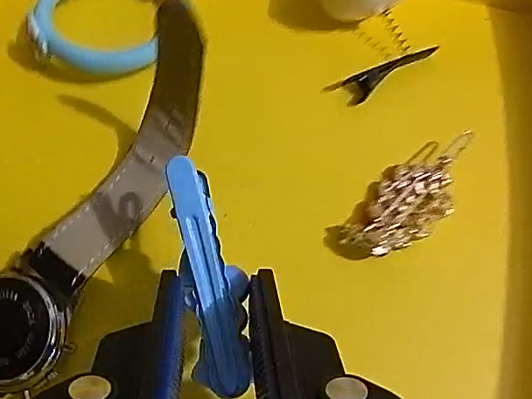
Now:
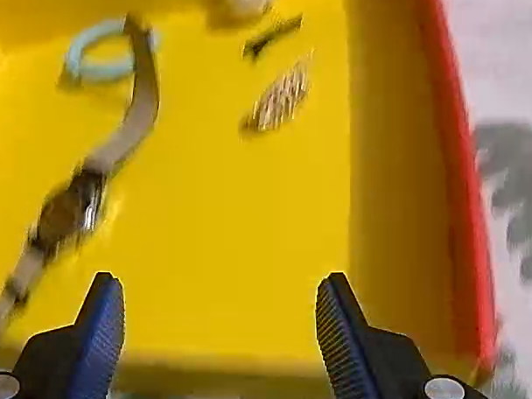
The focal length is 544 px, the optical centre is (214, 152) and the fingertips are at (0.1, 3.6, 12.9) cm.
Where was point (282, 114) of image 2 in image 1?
[408, 226]
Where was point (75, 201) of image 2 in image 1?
[21, 320]
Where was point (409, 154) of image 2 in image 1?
out of view
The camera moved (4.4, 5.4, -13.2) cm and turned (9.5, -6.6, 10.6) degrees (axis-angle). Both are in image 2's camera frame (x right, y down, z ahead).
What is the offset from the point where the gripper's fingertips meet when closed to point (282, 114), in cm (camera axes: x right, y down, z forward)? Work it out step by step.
In image 1: (408, 226)
Lens distortion: large, but it mostly cancels out here
Corrected for the turn = (408, 226) rotated by (-9.5, 6.6, -10.6) degrees = (510, 280)
Shift in x = 510 - 282 = 228 px
Pixels from centre = 510 - 214 = 296 px
Depth = (focal length * move right - pixels from centre * move ahead) / shift = (544 * 4.4 - 296 * (-13.2)) / 228 = (2393.6 - (-3907.2)) / 228 = 6300.8 / 228 = 27.6 cm
Right of the camera = (x - centre x) * depth / focal length = (282 - 214) * 27.6 / 544 = 3.5 cm
Down from the camera = (y - centre y) * depth / focal length = (114 - 152) * 27.6 / 544 = -1.9 cm
Offset = (right, down, depth) - fingertips = (3.5, -1.9, 27.6) - (0.1, 3.6, 12.9) = (3.4, -5.5, 14.7) cm
Between the fingers? no
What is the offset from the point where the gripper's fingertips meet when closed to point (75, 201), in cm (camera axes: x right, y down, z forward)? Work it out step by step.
In image 1: (21, 320)
Lens distortion: large, but it mostly cancels out here
Corrected for the turn = (21, 320) rotated by (-9.5, 6.6, -10.6) degrees = (121, 447)
Shift in y = 447 - 201 = 246 px
Pixels from centre = 447 - 152 = 295 px
Depth = (focal length * move down - pixels from centre * move ahead) / shift = (544 * 5.4 - 295 * (-13.2)) / 246 = (2937.6 - (-3894)) / 246 = 6831.6 / 246 = 27.8 cm
Right of the camera: about -7.3 cm
Down from the camera: about 2.6 cm
Offset = (right, down, depth) - fingertips = (-7.3, 2.6, 27.8) - (0.1, 3.6, 12.9) = (-7.4, -1.0, 14.9) cm
Between the fingers? no
